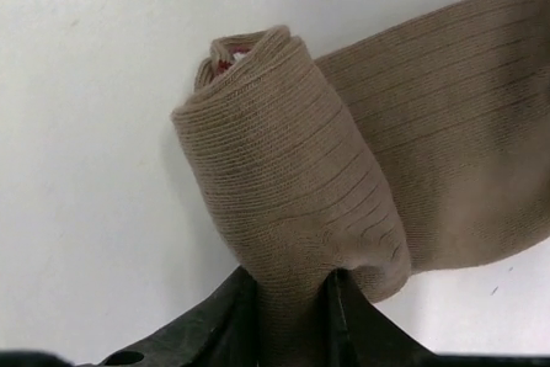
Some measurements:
Does the light brown ribbed knitted sock seen at (x=442, y=143) appear on the left or right relative to the tool tip?
right

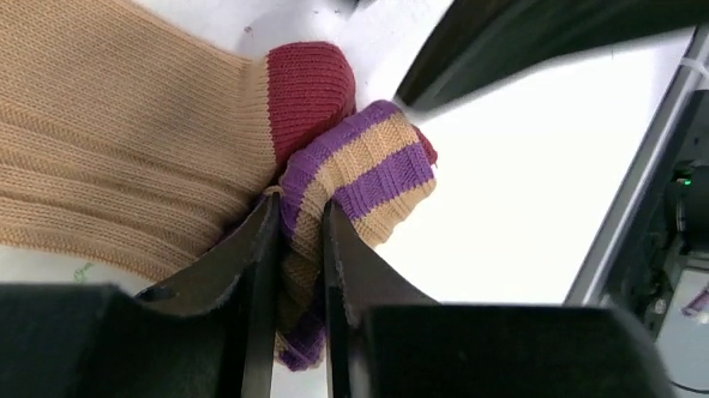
Does the tan sock seen at (x=107, y=138) appear on the left or right relative to the tool tip?
left

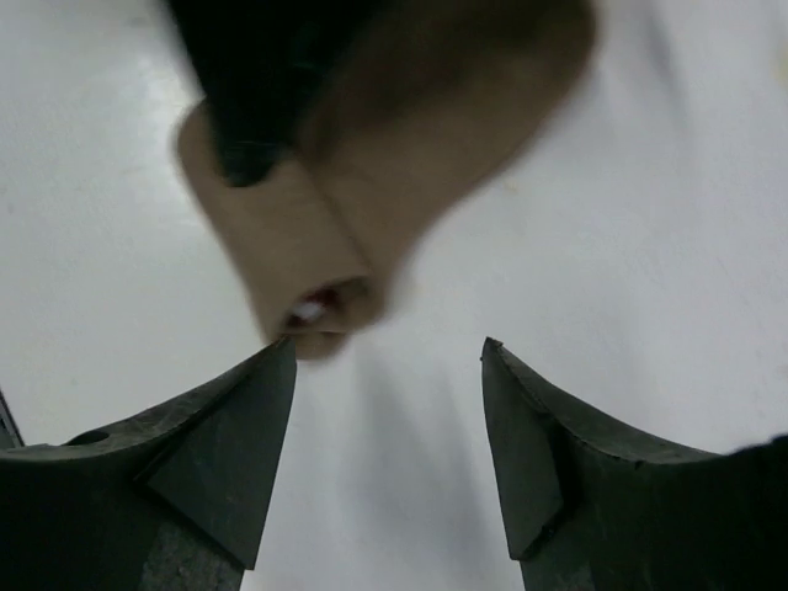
Does the brown sock seen at (x=445, y=89) appear on the left or right relative to the tool tip?
right

